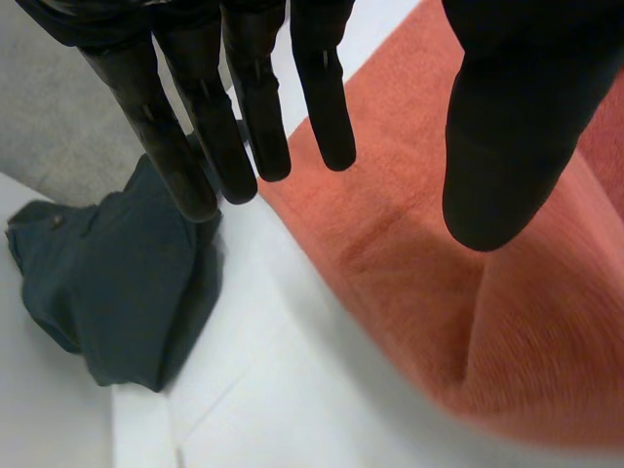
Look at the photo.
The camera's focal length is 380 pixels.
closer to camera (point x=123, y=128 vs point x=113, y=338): point x=113, y=338
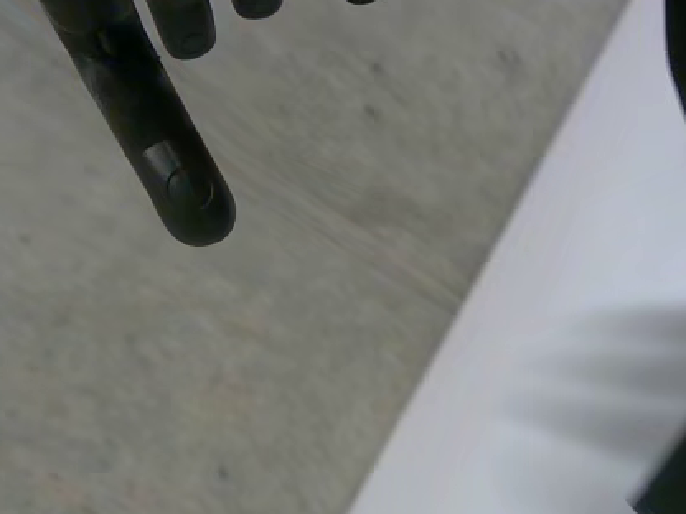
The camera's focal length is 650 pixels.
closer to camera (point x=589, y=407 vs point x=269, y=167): point x=589, y=407
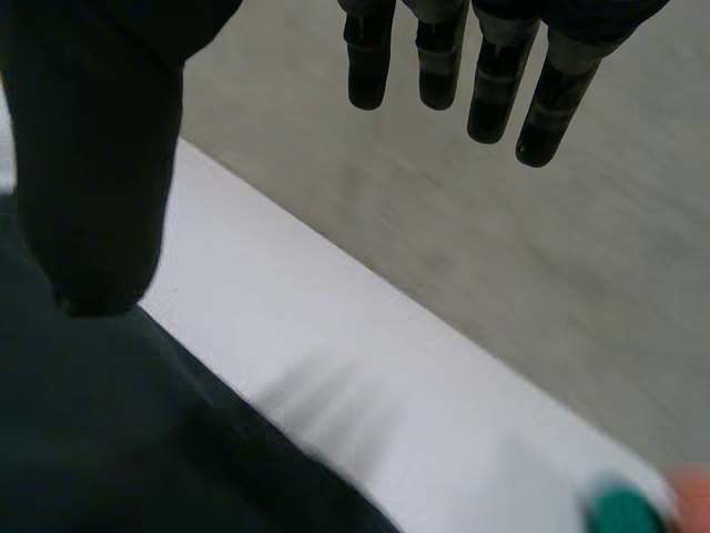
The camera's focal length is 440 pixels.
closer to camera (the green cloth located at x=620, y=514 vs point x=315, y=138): the green cloth located at x=620, y=514
